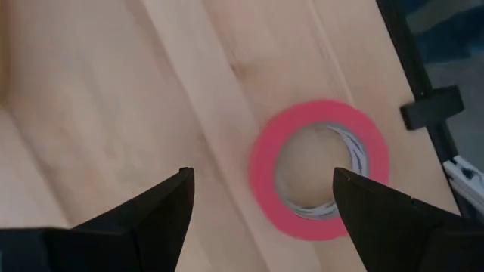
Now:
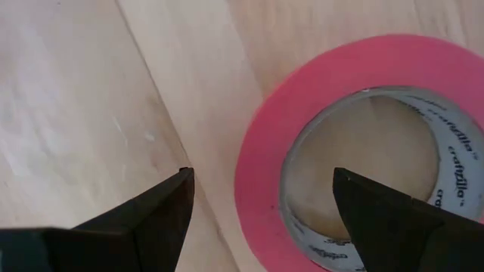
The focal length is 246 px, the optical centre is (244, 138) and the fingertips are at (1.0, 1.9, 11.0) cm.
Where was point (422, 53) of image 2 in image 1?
[334, 110]
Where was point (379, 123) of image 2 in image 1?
[320, 141]
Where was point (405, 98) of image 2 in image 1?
[331, 129]
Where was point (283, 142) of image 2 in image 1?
[275, 153]
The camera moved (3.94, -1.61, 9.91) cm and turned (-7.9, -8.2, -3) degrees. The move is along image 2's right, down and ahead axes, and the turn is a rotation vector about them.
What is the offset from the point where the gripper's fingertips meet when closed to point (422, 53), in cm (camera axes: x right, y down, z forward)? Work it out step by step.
Match in image 1: (334, 110)
Lens distortion: small
With the camera's turn undone = (334, 110) rotated by (7.9, 8.2, 3) degrees = (382, 78)
Disparity in x = 382 − 422 = -40 px
Pixels from centre = 382 − 244 = 138 px
Depth = (focal length × move right − pixels from centre × move ahead) ÷ disparity = (246 × 3.94 − 138 × 9.91) ÷ (-40) = (969.24 − 1367.58) ÷ (-40) = -398.34 ÷ (-40) = 10.0 cm
Right of the camera ≈ 7.4 cm
Down from the camera ≈ -3.5 cm
From the fingertips = (right, down, depth) − fingertips = (7.4, -3.5, 10.0) − (1.0, 1.9, 11.0) = (6.4, -5.4, -1.0) cm
Would closing now pinch that exact spot? no
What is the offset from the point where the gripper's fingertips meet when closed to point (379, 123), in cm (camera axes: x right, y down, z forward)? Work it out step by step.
Match in image 1: (320, 141)
Lens distortion: small
With the camera's turn undone = (320, 141) rotated by (7.9, 8.2, 3) degrees = (362, 111)
Disparity in x = 362 − 379 = -17 px
Pixels from centre = 362 − 244 = 118 px
Depth = (focal length × move right − pixels from centre × move ahead) ÷ disparity = (246 × 3.94 − 118 × 9.91) ÷ (-17) = (969.24 − 1169.38) ÷ (-17) = -200.14 ÷ (-17) = 11.8 cm
Right of the camera = (x − centre x) × depth ÷ focal length = (379 − 244) × 11.8 ÷ 246 = 6.5 cm
Down from the camera = (y − centre y) × depth ÷ focal length = (123 − 138) × 11.8 ÷ 246 = -0.7 cm
From the fingertips = (right, down, depth) − fingertips = (6.5, -0.7, 11.8) − (1.0, 1.9, 11.0) = (5.5, -2.6, 0.8) cm
Would closing now pinch that exact spot? no
